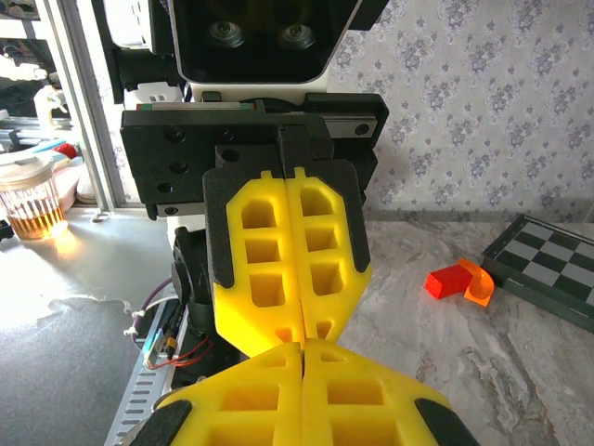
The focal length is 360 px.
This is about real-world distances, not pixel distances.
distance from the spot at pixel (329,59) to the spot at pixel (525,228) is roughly 639 millimeters
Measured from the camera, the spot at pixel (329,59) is 110 millimeters away.
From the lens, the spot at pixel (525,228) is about 619 millimeters away.
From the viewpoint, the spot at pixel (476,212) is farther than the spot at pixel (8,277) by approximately 239 millimeters.
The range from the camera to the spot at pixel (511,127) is 671 millimeters.
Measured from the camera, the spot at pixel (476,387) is 405 millimeters away.
